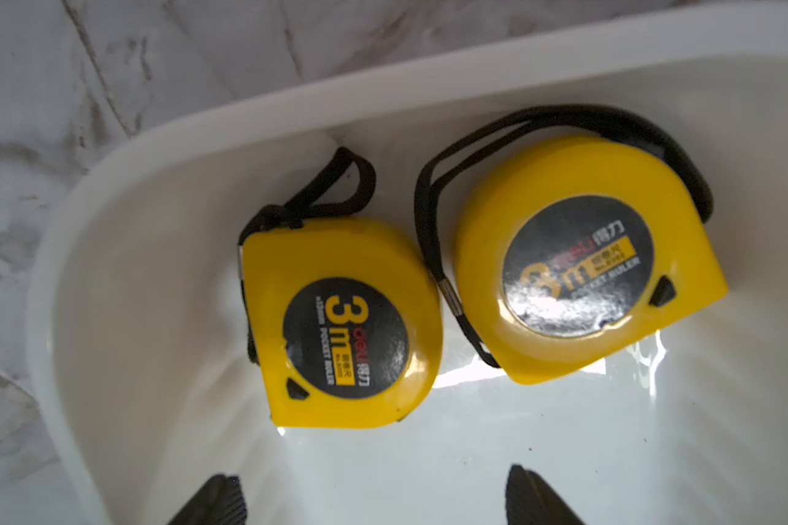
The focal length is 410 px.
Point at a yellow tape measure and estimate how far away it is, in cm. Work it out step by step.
Location: (340, 289)
Opposite edges: (295, 196), (380, 425)
Apparent span = sqrt((380 - 295)^2 + (425 - 196)^2) = 244 px
Real span: about 6.7 cm
Distance = focal length * real span / apparent span = 410 * 6.7 / 244 = 11.3 cm
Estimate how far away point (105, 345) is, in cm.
9.0
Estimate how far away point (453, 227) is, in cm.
12.0
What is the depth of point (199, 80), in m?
0.12
